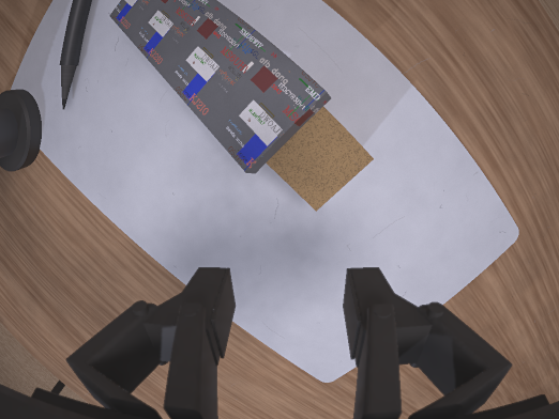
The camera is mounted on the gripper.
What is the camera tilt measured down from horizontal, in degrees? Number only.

70

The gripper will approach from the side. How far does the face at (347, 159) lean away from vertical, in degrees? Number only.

90

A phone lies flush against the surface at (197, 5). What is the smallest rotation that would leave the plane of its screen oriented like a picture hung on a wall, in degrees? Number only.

71

